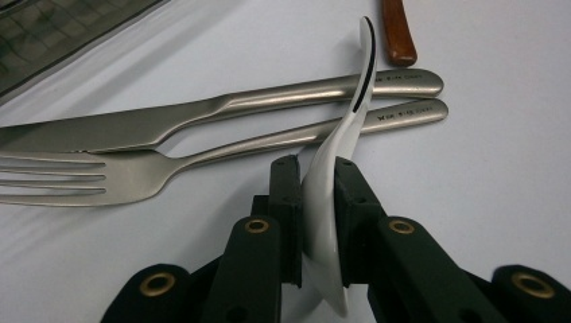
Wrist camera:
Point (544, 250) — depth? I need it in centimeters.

approx. 12.1 cm

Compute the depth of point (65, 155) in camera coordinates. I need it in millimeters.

approx. 119 mm

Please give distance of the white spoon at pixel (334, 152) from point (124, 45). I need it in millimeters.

approx. 129 mm

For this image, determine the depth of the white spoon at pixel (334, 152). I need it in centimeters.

approx. 10.1 cm

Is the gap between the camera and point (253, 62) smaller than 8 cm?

no

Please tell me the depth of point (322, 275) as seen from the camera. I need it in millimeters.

approx. 80 mm

